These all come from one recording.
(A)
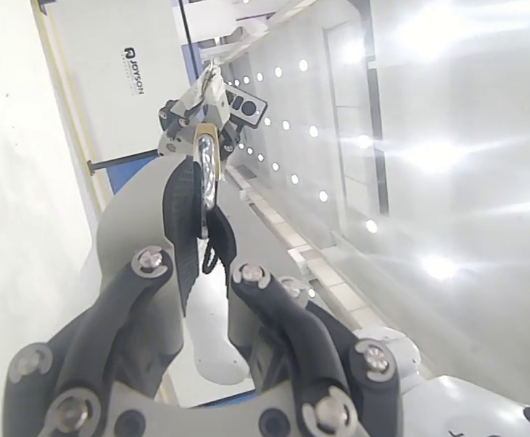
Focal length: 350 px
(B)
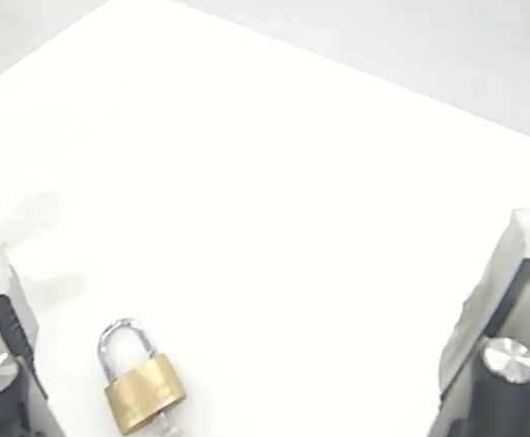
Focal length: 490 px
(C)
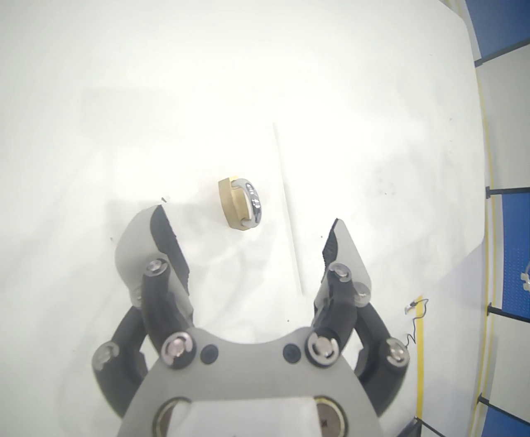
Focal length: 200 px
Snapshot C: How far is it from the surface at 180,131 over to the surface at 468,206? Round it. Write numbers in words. Two feet
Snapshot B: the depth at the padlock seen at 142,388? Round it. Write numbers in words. One foot
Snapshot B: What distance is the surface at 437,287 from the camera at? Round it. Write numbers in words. One foot
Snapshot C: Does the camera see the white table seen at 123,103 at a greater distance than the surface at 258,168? Nope
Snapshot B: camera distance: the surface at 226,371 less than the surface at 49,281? Yep
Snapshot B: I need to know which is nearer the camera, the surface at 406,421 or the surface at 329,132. The surface at 406,421
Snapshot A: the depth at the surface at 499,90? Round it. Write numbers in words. Ten feet
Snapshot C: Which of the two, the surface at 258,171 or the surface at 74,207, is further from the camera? The surface at 258,171
